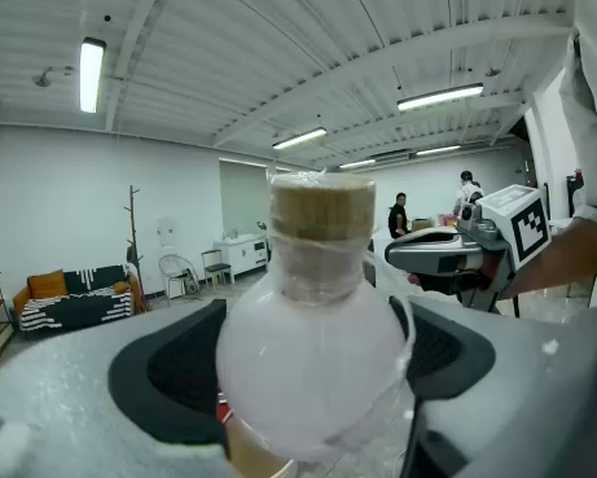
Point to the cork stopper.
(323, 210)
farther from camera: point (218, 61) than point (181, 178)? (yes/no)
No.
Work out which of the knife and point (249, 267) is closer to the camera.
I can't find the knife in this picture.
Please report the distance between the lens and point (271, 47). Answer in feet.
4.5 feet.
